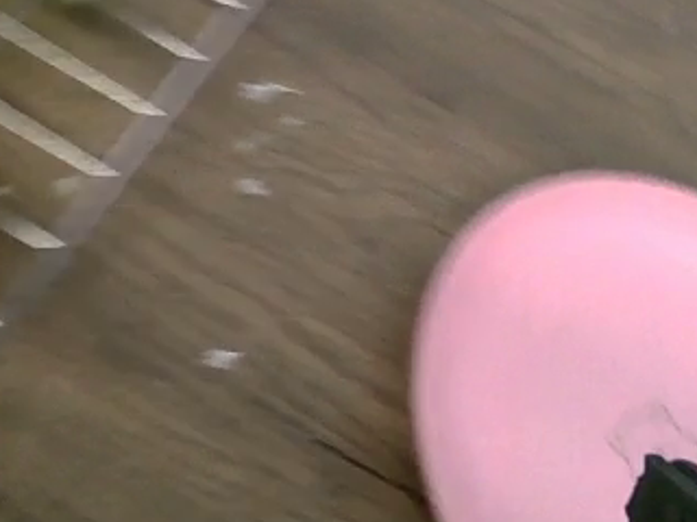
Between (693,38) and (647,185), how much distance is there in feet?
0.49

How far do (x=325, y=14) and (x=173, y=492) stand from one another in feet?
0.69

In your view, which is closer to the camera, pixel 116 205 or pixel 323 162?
pixel 116 205

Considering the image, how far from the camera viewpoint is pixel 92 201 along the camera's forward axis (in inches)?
10.82

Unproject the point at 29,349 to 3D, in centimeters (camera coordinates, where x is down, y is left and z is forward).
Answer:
(2.6, 9.4, 24.4)

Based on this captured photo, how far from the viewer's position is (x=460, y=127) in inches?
13.79

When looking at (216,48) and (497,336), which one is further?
(216,48)

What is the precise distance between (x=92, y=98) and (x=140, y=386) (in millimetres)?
109

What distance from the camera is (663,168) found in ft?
1.25

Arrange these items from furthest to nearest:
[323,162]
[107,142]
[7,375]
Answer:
[323,162], [107,142], [7,375]

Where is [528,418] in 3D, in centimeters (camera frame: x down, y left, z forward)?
(5.1, -5.7, 28.8)

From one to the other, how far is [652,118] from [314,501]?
242 mm

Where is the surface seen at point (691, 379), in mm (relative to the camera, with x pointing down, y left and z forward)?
(41, -120, 320)

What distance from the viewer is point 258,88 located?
32.3 centimetres

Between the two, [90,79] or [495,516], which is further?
[90,79]

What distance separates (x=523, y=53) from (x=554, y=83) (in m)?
0.02

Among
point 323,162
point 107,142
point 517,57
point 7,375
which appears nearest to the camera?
point 7,375

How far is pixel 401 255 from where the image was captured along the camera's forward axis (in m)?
0.31

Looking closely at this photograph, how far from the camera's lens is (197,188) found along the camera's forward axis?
0.29m

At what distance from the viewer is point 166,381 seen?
0.836 feet

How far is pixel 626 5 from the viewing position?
0.43 metres

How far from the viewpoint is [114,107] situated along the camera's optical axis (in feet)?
0.97

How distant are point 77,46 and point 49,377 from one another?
0.13 metres
